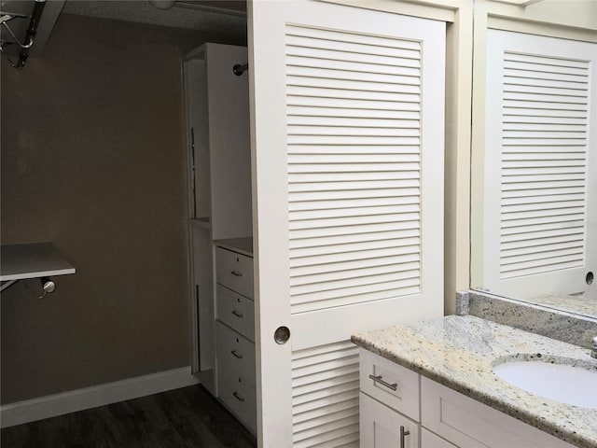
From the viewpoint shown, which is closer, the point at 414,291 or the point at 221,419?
the point at 414,291

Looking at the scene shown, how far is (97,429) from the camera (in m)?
2.93

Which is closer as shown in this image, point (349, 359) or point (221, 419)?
point (349, 359)

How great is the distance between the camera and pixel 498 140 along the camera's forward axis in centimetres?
189

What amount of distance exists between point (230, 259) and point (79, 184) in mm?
1000

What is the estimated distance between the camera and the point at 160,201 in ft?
10.9

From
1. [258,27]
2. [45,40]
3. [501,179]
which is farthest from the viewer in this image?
[45,40]

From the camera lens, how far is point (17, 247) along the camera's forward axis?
2.85m

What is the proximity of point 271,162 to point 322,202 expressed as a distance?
215 mm

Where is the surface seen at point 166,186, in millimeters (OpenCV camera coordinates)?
(-805, -230, 3342)

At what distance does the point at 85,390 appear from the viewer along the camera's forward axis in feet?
10.4

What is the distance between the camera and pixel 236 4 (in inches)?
117

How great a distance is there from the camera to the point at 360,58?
5.73 feet

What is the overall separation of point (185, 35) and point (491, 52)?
209 centimetres

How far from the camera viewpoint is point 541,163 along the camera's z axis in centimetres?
180

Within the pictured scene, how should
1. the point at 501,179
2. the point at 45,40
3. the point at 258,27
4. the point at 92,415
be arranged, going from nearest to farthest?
1. the point at 258,27
2. the point at 501,179
3. the point at 45,40
4. the point at 92,415

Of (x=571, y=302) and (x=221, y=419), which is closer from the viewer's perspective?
(x=571, y=302)

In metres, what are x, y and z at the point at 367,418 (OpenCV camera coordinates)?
(0.22, 0.62, 1.74)

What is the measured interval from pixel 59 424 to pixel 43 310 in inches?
24.7

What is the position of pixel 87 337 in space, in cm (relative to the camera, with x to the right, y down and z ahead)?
(-123, 66, 318)

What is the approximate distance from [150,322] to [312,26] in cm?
228

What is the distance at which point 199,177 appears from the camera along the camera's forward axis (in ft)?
11.2

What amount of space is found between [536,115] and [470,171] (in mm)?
283
